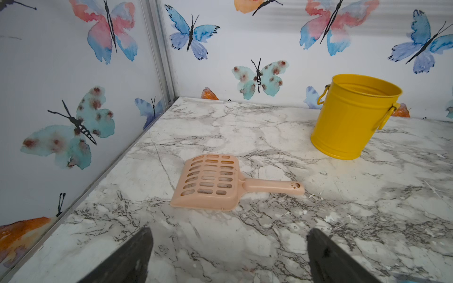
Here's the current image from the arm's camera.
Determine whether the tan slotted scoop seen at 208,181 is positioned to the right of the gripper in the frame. No.
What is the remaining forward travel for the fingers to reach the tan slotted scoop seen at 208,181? 11.4 cm.
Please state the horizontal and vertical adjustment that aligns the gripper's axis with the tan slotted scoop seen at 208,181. Left: 2.8 cm, down: 5.6 cm.
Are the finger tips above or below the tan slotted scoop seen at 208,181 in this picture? Below.
